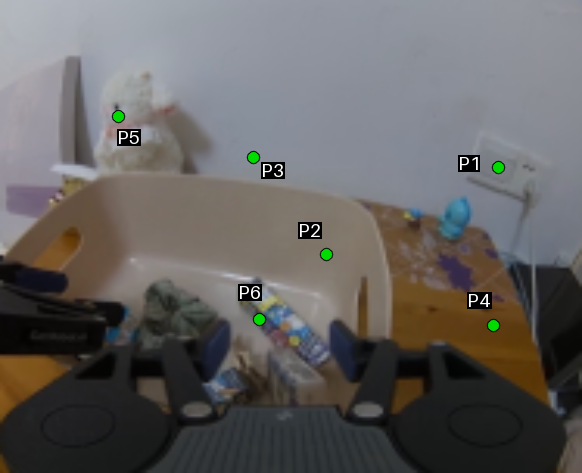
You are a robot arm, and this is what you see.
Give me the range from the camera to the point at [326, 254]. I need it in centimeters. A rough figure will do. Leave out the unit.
28
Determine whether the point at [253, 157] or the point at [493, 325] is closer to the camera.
point at [493, 325]
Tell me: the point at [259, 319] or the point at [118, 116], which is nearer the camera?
point at [259, 319]
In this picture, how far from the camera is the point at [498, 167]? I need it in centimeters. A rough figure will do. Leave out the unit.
41
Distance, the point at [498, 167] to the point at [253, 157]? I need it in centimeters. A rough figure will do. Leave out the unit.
44
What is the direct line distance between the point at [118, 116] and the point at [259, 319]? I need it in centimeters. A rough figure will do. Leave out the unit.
38
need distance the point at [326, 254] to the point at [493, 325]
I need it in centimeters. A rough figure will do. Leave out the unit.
24
